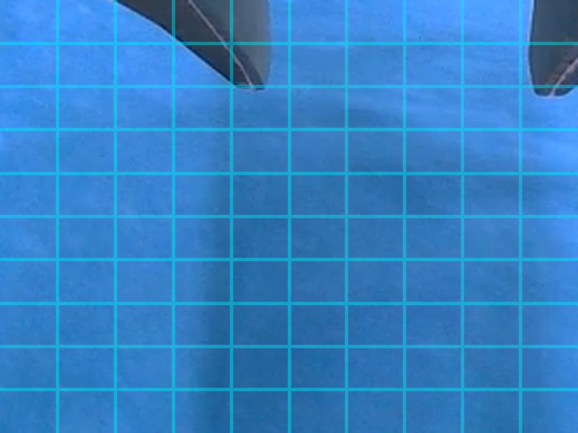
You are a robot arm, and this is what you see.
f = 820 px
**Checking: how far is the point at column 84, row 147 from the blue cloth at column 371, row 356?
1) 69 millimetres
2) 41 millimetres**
1

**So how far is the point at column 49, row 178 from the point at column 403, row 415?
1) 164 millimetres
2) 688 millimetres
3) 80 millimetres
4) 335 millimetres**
3

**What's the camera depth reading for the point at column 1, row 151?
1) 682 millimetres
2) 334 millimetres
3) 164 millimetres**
3

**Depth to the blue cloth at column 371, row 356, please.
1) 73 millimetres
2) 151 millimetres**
2

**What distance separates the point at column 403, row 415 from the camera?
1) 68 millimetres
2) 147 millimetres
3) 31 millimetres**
2

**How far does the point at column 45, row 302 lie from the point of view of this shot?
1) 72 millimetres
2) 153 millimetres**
2

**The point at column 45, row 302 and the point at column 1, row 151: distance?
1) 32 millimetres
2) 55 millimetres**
1

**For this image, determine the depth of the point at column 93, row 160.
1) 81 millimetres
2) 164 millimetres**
2

